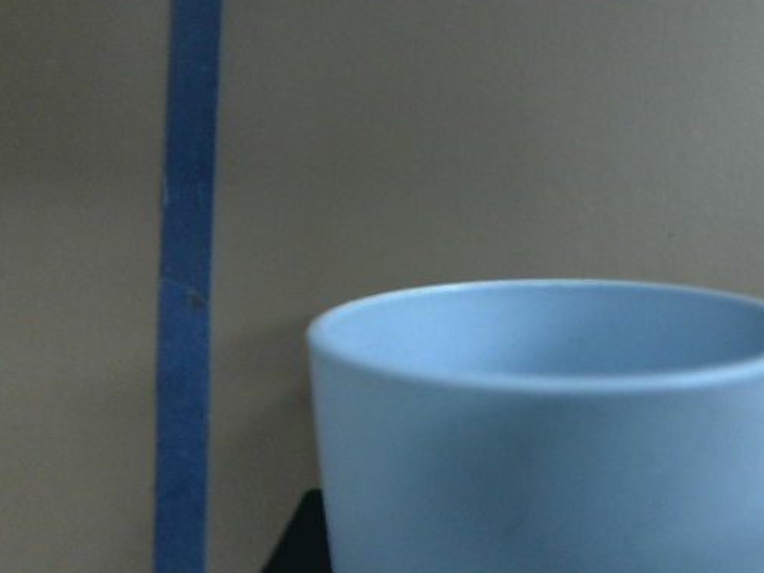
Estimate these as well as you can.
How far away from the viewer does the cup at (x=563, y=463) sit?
9.6 centimeters.
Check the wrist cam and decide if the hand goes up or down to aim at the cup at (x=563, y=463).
Up.
